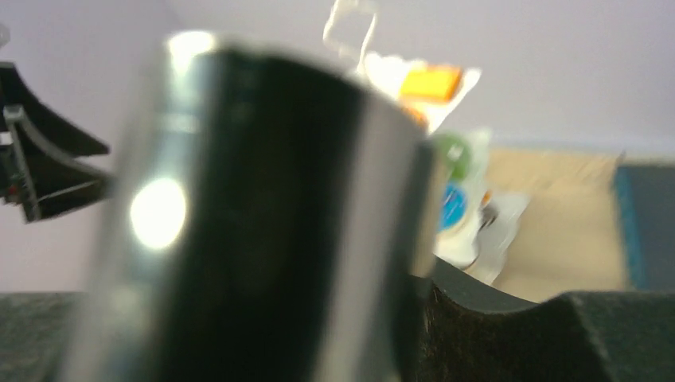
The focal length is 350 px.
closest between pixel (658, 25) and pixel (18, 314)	pixel (18, 314)
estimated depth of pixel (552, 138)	555 mm
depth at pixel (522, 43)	492 mm
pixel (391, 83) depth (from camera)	358 mm
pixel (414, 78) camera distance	343 mm
